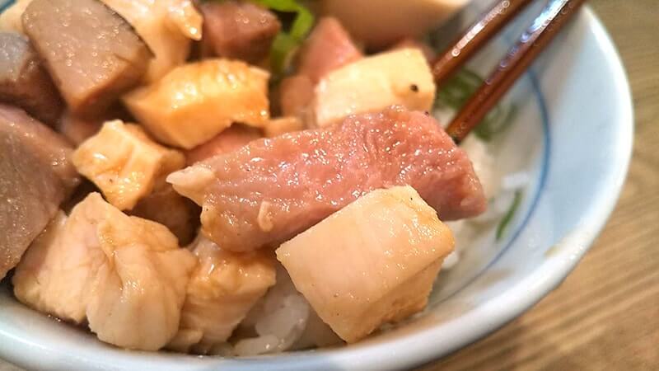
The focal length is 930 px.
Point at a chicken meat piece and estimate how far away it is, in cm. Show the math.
Location: (325, 176)
Edge pixels: (177, 190), (466, 156)
Size in pixels = √((466 - 177)² + (190 - 156)²) = 291 px
True size ≈ 4.1 cm
Distance from the camera = focal length · true size / size in pixels = 930 · 4.1 / 291 = 13.1 cm
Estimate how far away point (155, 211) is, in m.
0.140
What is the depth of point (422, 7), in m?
0.178
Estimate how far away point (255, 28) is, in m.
0.153
